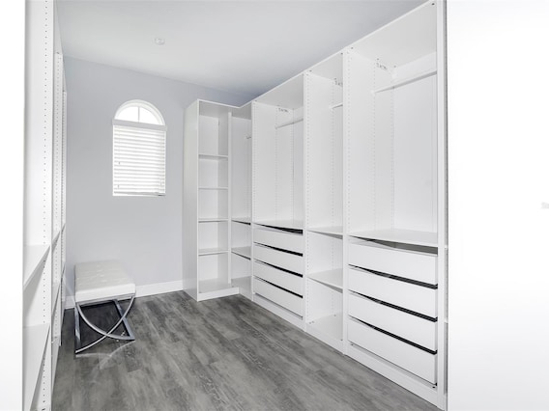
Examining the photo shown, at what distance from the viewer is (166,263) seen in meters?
4.01

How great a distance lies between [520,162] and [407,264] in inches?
35.0

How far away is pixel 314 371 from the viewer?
2205mm

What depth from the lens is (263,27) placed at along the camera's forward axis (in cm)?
281

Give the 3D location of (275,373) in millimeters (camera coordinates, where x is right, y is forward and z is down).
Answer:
(8, 2188, 1168)

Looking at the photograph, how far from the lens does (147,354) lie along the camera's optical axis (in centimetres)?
245

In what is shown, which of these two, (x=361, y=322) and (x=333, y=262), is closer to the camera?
(x=361, y=322)

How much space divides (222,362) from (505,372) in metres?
1.73

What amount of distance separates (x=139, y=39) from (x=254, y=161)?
166cm

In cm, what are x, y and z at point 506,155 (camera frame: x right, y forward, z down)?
(98, 135, -21)

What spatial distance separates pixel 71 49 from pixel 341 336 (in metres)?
3.81

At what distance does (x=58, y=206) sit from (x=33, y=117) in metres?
0.94

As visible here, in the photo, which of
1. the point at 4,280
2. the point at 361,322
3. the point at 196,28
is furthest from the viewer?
the point at 196,28

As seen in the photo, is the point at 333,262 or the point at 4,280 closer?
the point at 4,280

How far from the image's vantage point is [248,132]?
4.36 meters

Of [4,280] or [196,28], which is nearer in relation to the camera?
[4,280]

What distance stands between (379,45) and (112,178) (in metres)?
3.09

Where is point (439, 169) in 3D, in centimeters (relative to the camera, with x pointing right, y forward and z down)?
(91, 177, -20)

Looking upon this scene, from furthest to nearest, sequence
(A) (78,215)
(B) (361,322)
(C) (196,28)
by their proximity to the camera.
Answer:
(A) (78,215) > (C) (196,28) > (B) (361,322)

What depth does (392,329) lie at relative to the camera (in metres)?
2.08

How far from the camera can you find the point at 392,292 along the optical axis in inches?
81.8

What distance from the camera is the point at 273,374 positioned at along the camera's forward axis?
2.18 m

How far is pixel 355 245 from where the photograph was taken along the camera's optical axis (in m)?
2.37
